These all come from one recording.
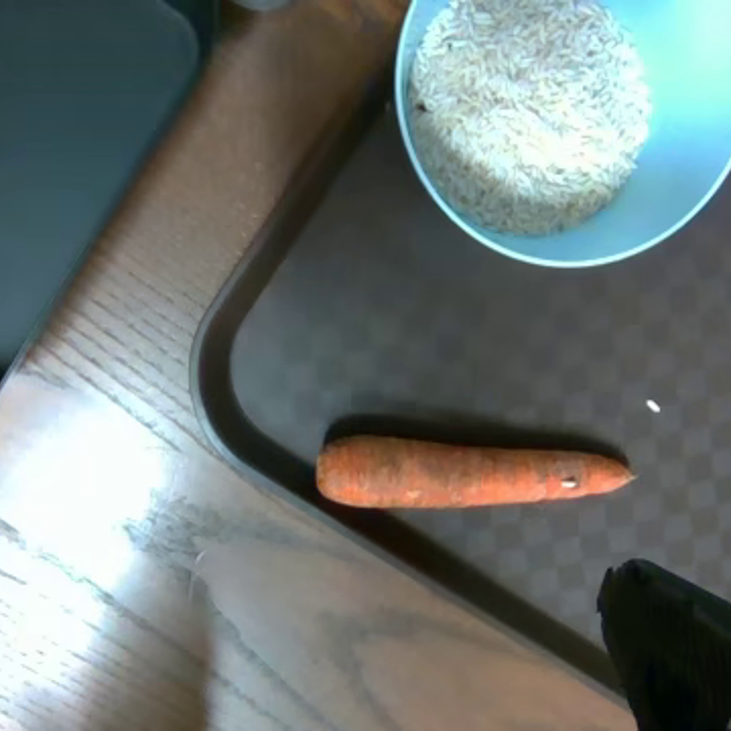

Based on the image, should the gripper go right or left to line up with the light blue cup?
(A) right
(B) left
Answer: (A)
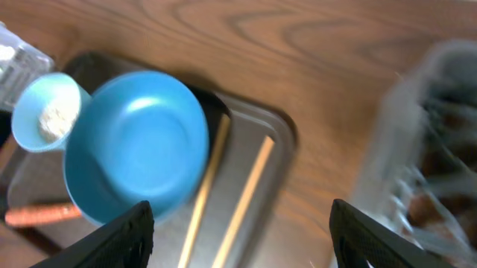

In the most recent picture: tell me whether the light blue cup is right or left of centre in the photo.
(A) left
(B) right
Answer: (A)
